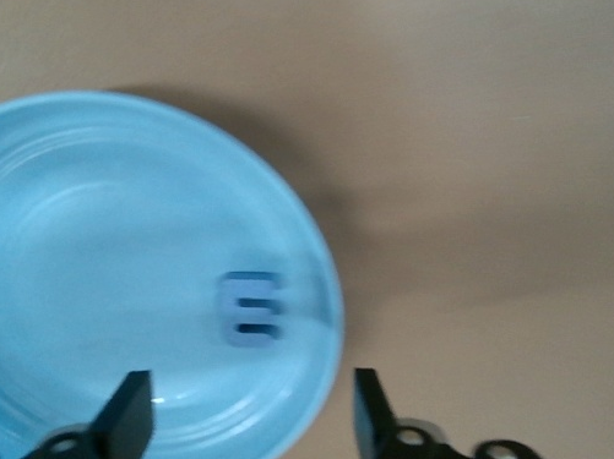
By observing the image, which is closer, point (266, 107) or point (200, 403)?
point (266, 107)

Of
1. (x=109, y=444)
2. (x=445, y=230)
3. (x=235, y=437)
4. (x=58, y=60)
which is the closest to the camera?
(x=109, y=444)

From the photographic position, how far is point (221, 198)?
19.9 cm

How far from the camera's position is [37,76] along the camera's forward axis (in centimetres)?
18.3

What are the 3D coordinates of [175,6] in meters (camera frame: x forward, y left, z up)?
(0.176, 0.050, 0.086)

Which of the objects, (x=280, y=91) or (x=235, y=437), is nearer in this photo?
(x=280, y=91)

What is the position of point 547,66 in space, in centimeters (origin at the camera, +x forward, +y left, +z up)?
(19.1, -9.6, 6.5)

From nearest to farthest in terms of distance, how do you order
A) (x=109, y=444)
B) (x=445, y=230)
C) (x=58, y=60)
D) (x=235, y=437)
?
(x=109, y=444) → (x=58, y=60) → (x=445, y=230) → (x=235, y=437)

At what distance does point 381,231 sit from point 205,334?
0.313 feet

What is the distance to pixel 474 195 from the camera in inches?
8.23

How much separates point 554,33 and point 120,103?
0.169 meters

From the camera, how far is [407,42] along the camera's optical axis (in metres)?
0.185

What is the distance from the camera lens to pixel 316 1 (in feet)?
0.585

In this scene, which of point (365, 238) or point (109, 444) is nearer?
point (109, 444)

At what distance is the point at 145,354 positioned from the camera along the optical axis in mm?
227

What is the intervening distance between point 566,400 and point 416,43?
19.4 centimetres

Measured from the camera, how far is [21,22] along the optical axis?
0.175 metres

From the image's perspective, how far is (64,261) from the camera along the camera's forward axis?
0.208m

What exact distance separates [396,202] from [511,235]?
55mm

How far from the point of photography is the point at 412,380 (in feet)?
0.794

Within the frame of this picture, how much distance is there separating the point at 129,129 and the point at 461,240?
0.492 feet

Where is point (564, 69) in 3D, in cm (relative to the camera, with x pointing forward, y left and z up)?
(19.2, -10.3, 6.5)

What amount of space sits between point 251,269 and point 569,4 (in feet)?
0.547
